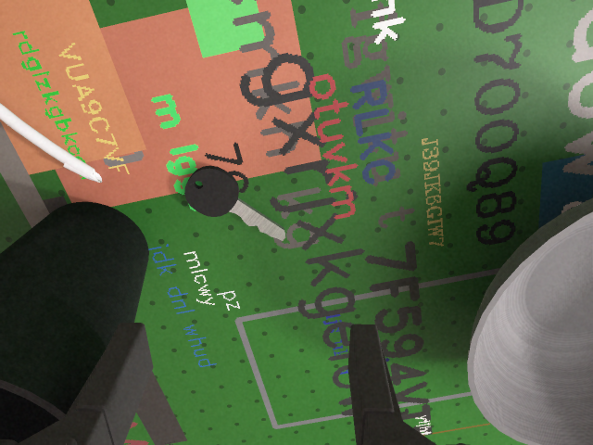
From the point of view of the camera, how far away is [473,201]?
0.227 m

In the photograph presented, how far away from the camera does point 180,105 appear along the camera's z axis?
19.8cm

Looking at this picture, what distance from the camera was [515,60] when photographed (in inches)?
7.67

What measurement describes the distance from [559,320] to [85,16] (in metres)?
0.279

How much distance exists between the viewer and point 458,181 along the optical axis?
0.726 feet

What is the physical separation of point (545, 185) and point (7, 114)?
0.244 m

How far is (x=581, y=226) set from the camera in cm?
23.1

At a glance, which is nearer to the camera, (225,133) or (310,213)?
(225,133)

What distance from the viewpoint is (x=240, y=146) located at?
0.208 m

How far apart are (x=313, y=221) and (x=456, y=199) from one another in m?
0.070

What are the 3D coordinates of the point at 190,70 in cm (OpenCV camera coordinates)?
(-4.4, -6.2, 19.1)

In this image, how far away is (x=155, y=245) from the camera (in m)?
0.231

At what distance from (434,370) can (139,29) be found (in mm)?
243

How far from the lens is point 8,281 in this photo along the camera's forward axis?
15.2 cm

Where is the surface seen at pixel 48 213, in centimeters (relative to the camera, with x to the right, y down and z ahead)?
(-11.8, -0.4, 22.0)

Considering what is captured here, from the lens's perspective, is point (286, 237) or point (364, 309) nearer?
point (286, 237)

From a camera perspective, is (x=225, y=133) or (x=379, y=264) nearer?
(x=225, y=133)
